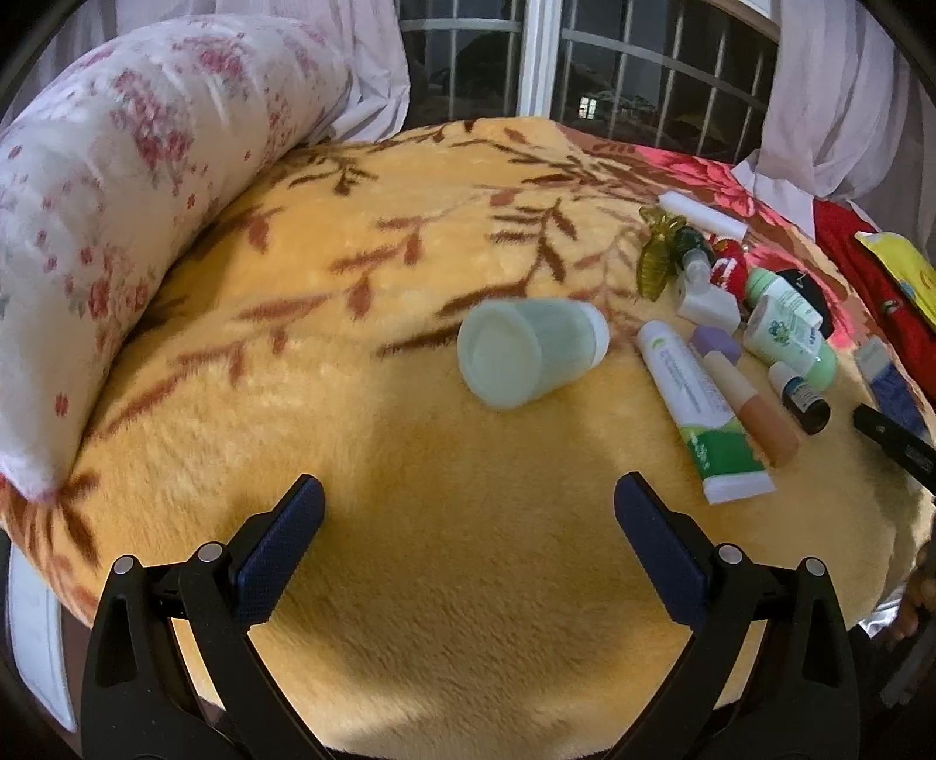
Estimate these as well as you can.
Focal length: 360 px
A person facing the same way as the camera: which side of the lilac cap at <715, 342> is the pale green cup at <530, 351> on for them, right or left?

Left

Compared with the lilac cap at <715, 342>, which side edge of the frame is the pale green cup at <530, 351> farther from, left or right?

Right

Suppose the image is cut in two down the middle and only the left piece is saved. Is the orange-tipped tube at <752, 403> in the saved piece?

No

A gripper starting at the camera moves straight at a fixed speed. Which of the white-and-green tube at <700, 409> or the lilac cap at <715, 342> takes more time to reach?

The lilac cap

